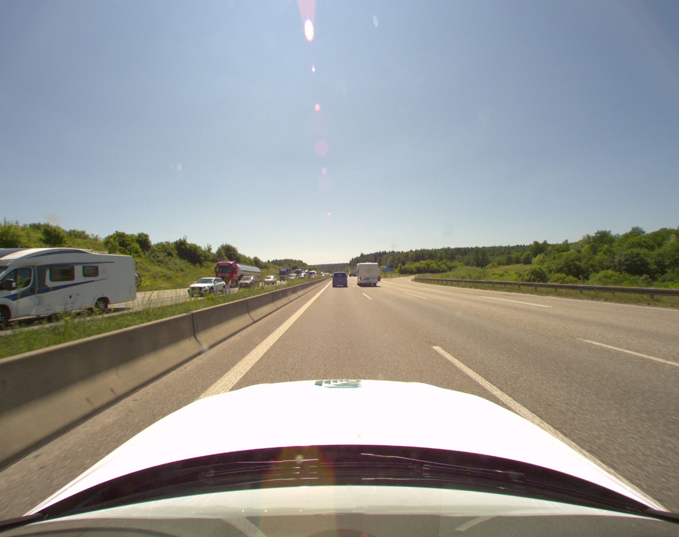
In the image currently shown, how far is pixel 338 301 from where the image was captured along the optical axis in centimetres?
1647

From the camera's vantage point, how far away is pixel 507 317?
973cm

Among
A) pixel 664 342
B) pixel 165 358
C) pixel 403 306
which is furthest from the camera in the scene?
pixel 403 306

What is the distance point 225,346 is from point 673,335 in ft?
33.8

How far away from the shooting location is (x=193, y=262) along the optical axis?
57717 mm

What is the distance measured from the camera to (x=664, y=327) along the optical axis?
781 cm

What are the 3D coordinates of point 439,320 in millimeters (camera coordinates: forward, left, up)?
(9360, -3267, -1676)

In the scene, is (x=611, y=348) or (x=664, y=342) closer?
(x=611, y=348)

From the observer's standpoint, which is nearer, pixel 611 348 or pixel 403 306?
pixel 611 348

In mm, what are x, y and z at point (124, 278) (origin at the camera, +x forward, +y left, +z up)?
(14011, 10777, -508)

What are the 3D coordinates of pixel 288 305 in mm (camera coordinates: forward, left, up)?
(14383, 2599, -1869)

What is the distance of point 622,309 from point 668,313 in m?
1.22

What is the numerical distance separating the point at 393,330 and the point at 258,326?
3972 mm

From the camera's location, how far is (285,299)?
15.3 meters

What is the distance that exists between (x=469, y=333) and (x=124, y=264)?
1574 cm

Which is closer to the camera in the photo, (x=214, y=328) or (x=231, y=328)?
(x=214, y=328)

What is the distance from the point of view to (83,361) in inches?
127

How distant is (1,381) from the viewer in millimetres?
2407

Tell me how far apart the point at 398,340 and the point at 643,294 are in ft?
51.0

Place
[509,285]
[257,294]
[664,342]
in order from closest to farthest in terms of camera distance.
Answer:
[664,342] < [257,294] < [509,285]

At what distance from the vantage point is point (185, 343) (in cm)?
530

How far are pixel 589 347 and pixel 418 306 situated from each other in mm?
7661

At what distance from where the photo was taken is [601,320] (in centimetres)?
895
